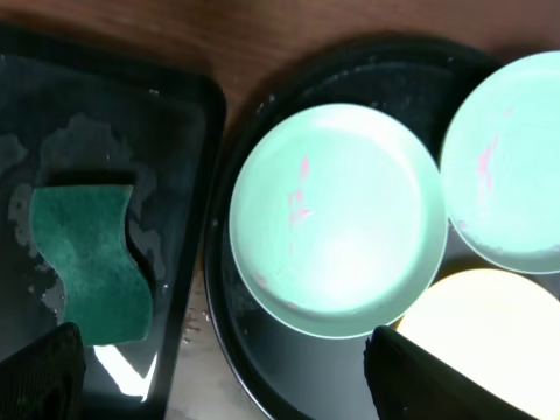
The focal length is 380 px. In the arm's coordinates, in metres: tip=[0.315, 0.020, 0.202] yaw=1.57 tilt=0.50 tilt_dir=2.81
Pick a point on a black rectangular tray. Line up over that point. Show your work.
Black rectangular tray: pixel (55, 112)
Where the gripper would land: (178, 255)
Gap right in the picture ≈ -0.095 m
Gap up in the picture ≈ 0.109 m
Picture right, in the arm's axes = (cos(yaw), sin(yaw)) = (cos(1.57), sin(1.57)) = (0.001, 1.000)
Picture up, in the arm's axes = (-sin(yaw), cos(yaw)) = (-1.000, 0.001)
Move = gap right · picture right + gap up · picture up = -0.095 · (0.001, 1.000) + 0.109 · (-1.000, 0.001) = (-0.109, -0.095) m
Target = tip + move = (0.315, 0.020) + (-0.109, -0.095) = (0.206, -0.075) m
Length of the move = √((-0.109)² + (-0.095)²) = 0.145 m
Lined up before the move (within 0.02 m)? 0.145 ≥ 0.02, so no
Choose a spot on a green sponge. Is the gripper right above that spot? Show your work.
Green sponge: pixel (76, 211)
Where the gripper would land: (178, 255)
Gap right in the picture ≈ -0.072 m
Gap up in the picture ≈ 0.034 m
Picture right, in the arm's axes = (cos(yaw), sin(yaw)) = (cos(1.57), sin(1.57)) = (0.001, 1.000)
Picture up, in the arm's axes = (-sin(yaw), cos(yaw)) = (-1.000, 0.001)
Move = gap right · picture right + gap up · picture up = -0.072 · (0.001, 1.000) + 0.034 · (-1.000, 0.001) = (-0.034, -0.072) m
Target = tip + move = (0.315, 0.020) + (-0.034, -0.072) = (0.281, -0.052) m
Length of the move = √((-0.034)² + (-0.072)²) = 0.080 m
Lined up (within 0.02 m)? 0.080 ≥ 0.02, so no
